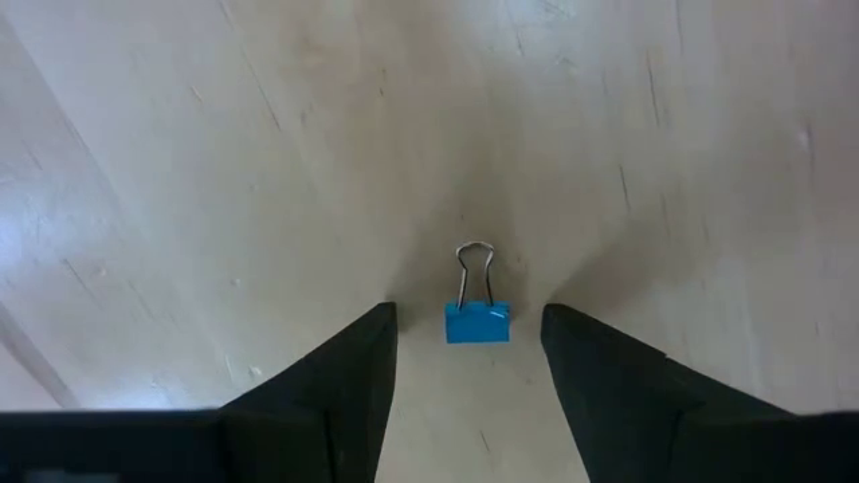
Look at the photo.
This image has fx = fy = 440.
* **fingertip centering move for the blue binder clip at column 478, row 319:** right: 0.001 meters / up: 0.002 meters
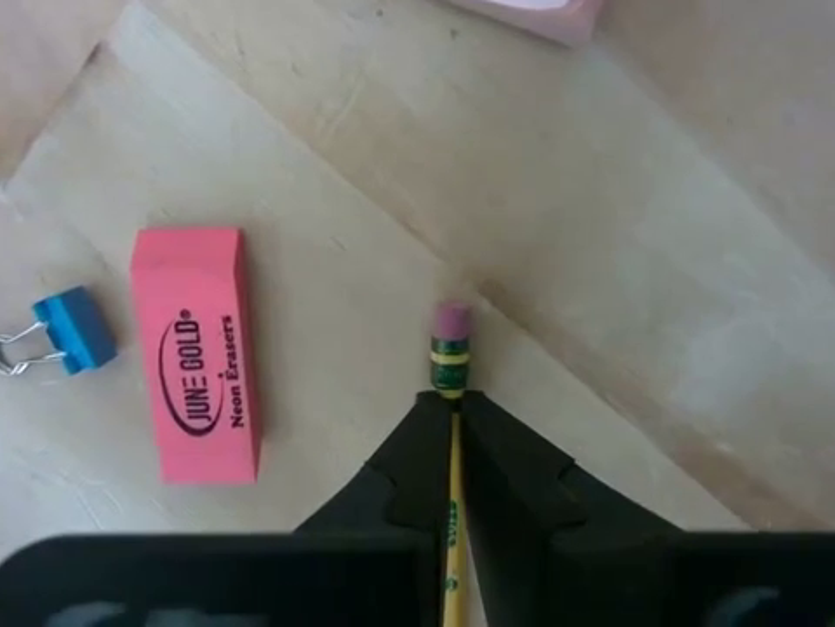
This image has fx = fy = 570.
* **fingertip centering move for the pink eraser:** left: 0.048 meters / up: 0.009 meters
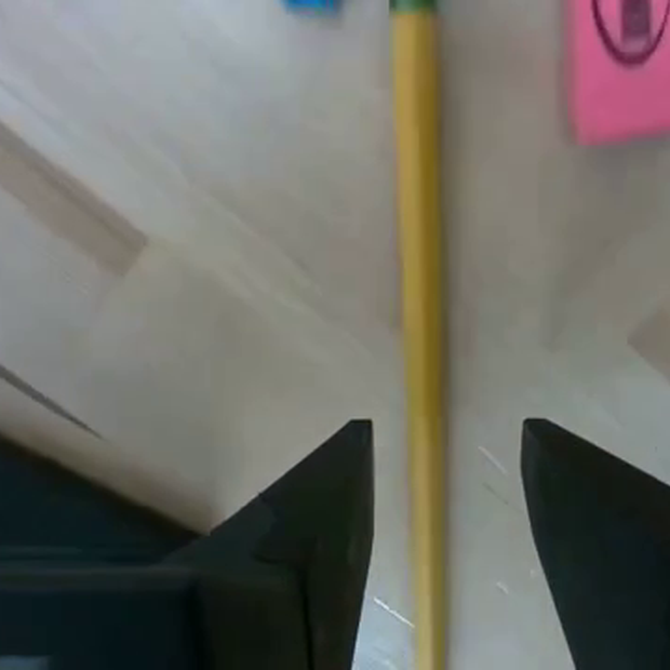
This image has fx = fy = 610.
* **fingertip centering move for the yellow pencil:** left: 0.006 meters / up: 0.029 meters
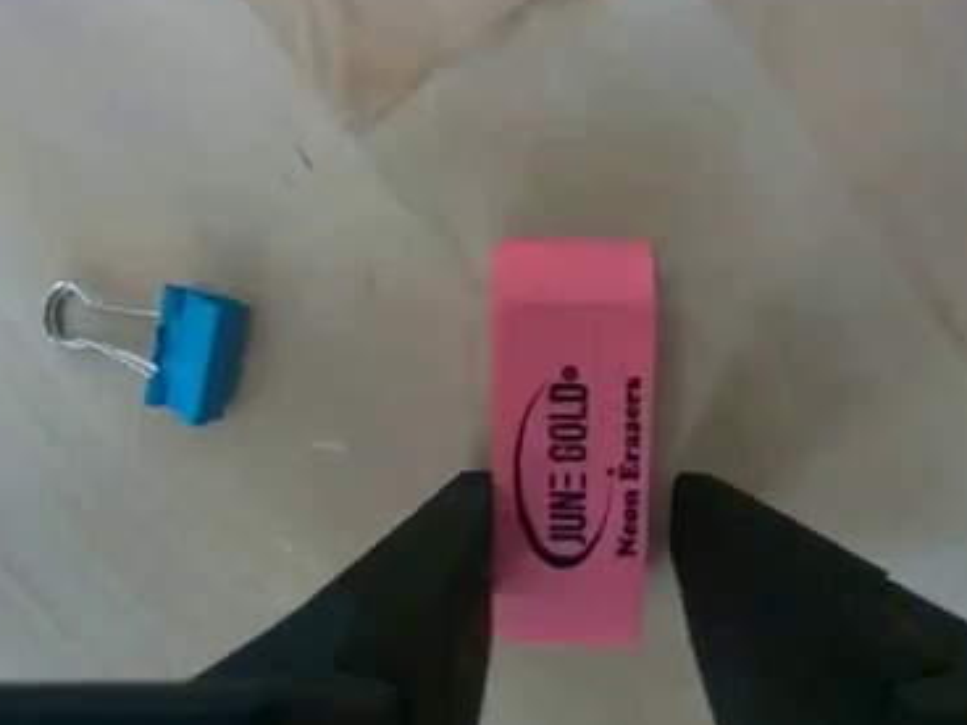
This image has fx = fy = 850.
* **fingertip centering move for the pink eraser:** left: 0.002 meters / up: 0.013 meters
